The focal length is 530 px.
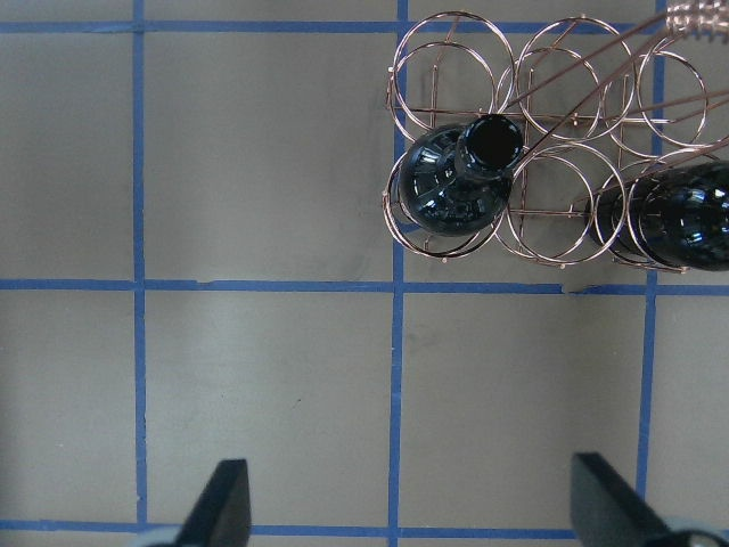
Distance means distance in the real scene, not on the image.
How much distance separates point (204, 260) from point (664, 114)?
449 mm

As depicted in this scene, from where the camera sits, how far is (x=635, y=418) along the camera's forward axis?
0.50 metres

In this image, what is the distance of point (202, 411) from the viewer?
50.5cm

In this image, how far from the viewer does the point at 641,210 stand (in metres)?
0.37

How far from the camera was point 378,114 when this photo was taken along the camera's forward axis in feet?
1.59

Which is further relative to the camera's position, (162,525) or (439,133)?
(162,525)

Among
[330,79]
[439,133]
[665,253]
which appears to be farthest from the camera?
[330,79]

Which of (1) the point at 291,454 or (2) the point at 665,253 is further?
(1) the point at 291,454

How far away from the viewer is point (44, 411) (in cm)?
50.7

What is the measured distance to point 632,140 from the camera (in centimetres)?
48.6

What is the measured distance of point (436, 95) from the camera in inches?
19.08

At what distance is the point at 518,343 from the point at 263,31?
37.4 centimetres

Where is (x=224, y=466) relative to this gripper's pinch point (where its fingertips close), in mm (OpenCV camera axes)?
(-50, -8, -20)

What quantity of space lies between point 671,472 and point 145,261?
1.777ft

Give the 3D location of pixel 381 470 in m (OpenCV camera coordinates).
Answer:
(0.009, 0.193, 0.507)

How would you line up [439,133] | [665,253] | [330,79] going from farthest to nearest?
[330,79] → [665,253] → [439,133]

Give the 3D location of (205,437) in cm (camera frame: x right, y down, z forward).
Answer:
(-16.0, 16.1, 50.7)

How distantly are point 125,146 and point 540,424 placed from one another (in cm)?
47.1

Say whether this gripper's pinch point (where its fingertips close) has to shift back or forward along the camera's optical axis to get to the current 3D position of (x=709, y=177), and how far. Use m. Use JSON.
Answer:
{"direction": "forward", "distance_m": 0.167}

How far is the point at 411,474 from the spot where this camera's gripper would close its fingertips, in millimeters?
374

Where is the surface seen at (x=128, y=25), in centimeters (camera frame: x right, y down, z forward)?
(-22.4, -22.5, 48.3)

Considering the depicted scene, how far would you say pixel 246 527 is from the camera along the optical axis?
14.3 centimetres

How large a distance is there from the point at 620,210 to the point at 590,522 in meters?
0.33

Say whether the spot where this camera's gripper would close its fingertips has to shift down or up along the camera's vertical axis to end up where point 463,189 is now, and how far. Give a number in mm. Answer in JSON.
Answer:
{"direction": "up", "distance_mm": 107}

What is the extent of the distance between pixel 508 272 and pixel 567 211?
0.08m

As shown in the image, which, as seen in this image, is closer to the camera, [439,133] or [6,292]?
[439,133]

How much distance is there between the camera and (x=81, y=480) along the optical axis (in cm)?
51.1
